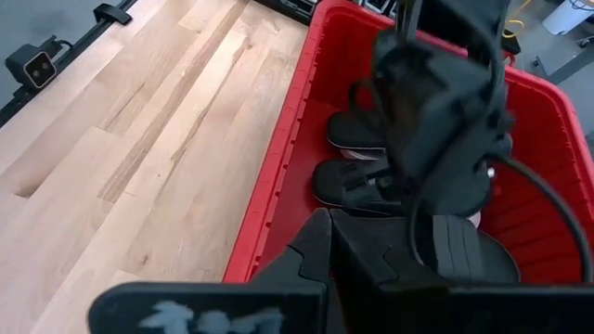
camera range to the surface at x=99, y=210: 40.3 centimetres
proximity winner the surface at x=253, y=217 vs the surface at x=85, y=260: The surface at x=253, y=217
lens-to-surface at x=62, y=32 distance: 50.9 centimetres
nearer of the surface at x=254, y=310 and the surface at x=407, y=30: The surface at x=254, y=310
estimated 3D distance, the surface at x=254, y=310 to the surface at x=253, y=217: 22.9 centimetres
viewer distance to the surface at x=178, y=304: 3.5 centimetres
